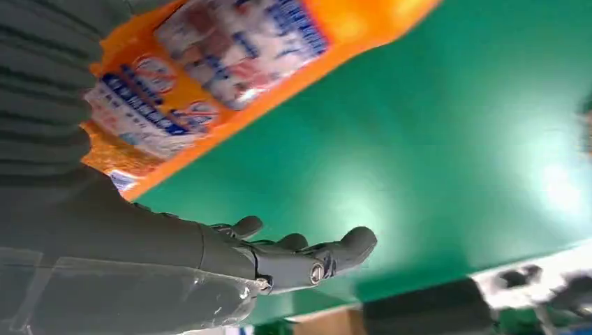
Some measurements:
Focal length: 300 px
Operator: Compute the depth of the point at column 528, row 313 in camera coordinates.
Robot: 69.7 inches
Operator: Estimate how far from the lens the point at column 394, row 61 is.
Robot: 7.8 inches
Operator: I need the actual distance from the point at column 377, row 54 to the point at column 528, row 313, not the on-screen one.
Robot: 88.8 inches
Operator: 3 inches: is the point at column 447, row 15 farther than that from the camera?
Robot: yes
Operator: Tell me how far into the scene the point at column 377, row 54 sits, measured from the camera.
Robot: 7.6 inches
